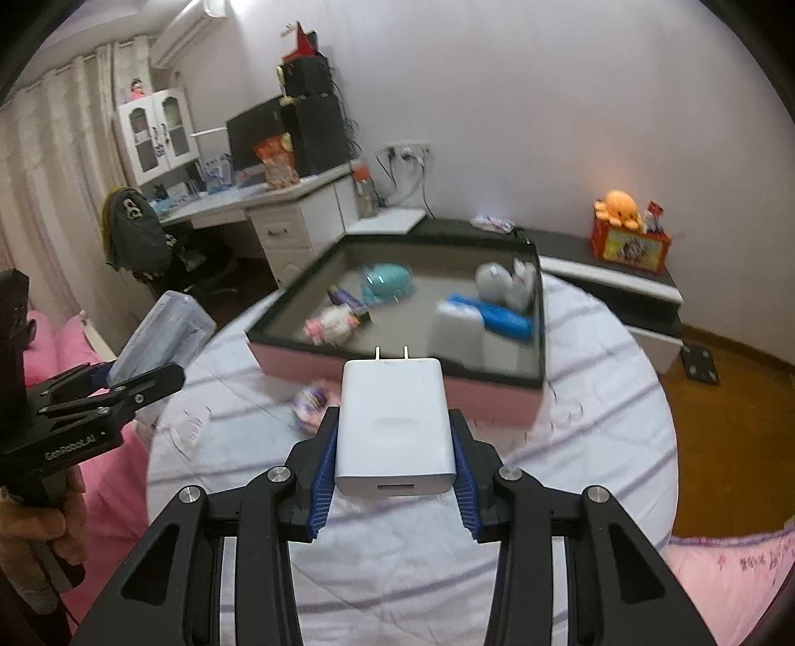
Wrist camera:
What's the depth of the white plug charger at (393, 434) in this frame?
Approximately 10 cm.

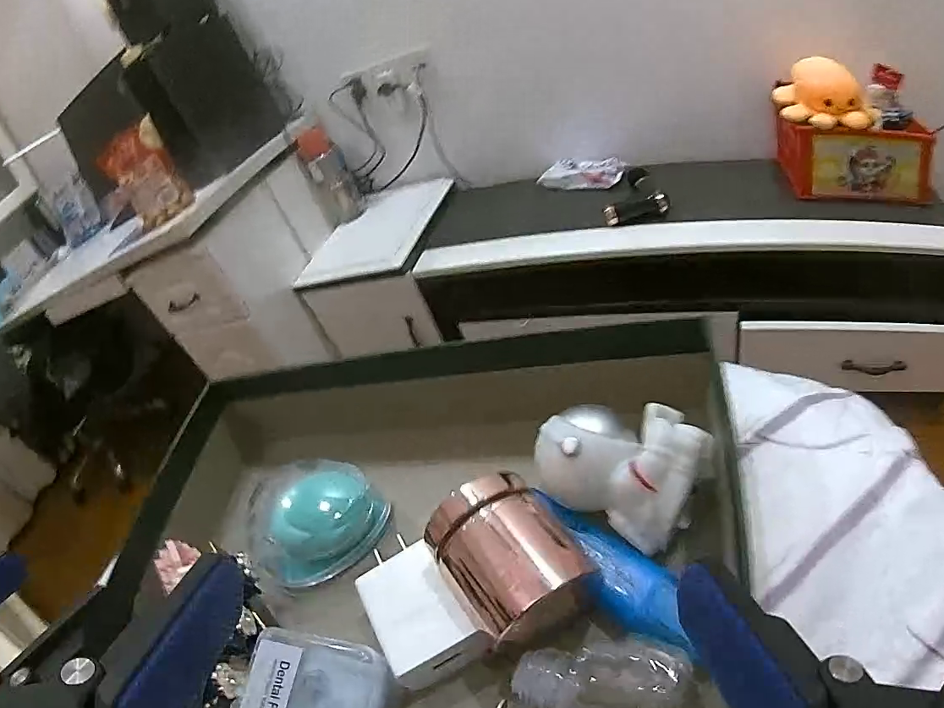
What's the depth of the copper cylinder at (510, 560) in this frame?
Approximately 17 cm.

